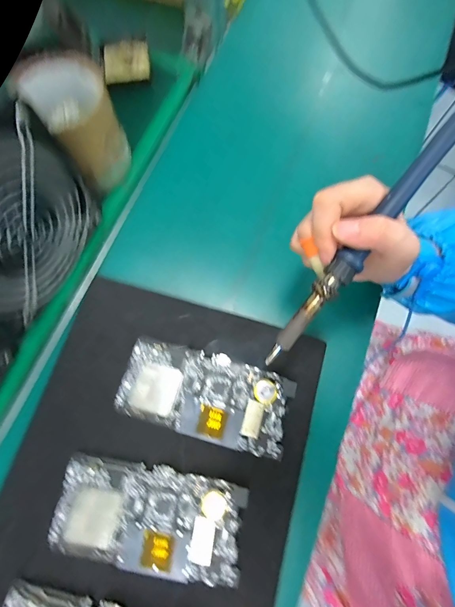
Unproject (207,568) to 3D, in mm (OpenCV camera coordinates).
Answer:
(-15, 210, 244)

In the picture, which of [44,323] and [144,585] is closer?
[144,585]

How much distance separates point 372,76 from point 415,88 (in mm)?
74

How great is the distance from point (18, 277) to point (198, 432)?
0.201m

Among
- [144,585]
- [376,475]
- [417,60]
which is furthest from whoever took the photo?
[417,60]

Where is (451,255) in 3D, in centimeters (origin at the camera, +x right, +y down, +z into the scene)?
(18.6, -4.0, 25.6)

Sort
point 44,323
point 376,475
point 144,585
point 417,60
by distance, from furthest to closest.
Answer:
1. point 417,60
2. point 376,475
3. point 44,323
4. point 144,585

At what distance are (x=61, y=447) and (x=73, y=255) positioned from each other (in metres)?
0.177

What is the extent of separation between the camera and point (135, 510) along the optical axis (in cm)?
25.7

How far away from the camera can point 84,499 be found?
260 mm

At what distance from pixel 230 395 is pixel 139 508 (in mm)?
118

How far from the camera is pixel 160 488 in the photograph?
26.2cm

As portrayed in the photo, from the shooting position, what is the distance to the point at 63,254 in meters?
0.292

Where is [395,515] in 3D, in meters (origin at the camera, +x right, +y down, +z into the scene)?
(0.169, 0.214, 0.310)

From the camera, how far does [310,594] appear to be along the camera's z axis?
393 mm

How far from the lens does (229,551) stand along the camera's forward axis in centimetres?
24.7

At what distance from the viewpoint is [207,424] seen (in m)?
0.275

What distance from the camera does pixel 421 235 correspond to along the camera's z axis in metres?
0.269

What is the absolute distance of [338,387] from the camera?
310mm

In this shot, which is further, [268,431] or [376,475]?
[376,475]

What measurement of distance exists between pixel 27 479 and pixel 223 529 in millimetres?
172

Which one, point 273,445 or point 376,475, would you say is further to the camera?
point 376,475

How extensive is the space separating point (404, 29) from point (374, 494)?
2.155 feet
